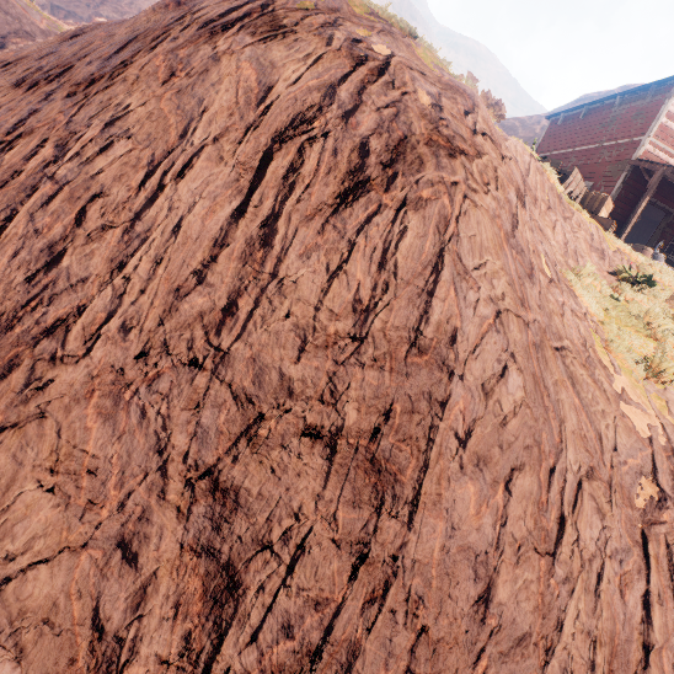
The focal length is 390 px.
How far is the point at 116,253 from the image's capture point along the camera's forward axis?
134 inches

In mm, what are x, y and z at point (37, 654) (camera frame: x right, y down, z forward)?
(-1890, 2010, 2426)

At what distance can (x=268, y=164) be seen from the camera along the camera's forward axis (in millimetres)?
3579

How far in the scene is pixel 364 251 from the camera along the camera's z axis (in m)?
3.17

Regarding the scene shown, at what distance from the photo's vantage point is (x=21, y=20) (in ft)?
77.9

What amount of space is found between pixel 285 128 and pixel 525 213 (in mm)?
3340

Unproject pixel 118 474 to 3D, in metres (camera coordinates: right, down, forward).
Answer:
(-1.54, 0.97, 2.76)

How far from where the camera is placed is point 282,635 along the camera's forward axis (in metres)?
2.52

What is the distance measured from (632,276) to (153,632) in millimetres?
10682

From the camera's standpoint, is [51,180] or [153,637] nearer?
[153,637]

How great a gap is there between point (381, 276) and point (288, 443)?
1463 millimetres

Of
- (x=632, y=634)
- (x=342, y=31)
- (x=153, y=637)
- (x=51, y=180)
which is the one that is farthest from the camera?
(x=342, y=31)

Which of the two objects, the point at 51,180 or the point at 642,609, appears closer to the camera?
the point at 642,609

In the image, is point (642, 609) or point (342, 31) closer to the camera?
point (642, 609)

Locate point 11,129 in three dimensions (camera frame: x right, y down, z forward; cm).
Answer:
(-369, -234, 460)

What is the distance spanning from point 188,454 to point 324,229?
2.02 metres

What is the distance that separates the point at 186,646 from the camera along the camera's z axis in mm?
2535

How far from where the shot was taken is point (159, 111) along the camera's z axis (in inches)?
162

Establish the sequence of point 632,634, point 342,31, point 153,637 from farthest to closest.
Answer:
point 342,31, point 632,634, point 153,637

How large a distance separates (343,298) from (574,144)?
2200 centimetres

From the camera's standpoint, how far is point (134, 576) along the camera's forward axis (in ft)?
8.52

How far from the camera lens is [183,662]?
251cm

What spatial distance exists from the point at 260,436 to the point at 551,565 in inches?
92.8
